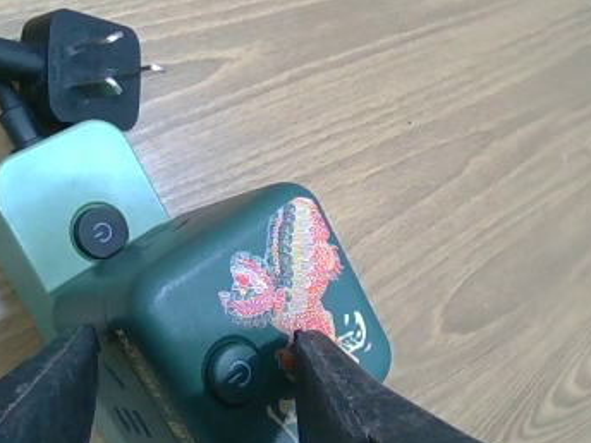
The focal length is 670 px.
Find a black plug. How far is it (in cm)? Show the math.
Location: (90, 78)
Endpoints: (88, 119), (93, 18)
Size in the image = √((93 − 88)² + (119 − 18)²) = 101 px
Actual size ≈ 3.0 cm
Depth = focal length × actual size ÷ size in the image = 670 × 3.0 ÷ 101 = 19.9 cm
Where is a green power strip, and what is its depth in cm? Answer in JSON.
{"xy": [26, 203], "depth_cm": 18.5}
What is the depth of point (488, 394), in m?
0.312
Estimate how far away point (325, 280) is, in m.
0.156
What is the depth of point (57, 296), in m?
0.182
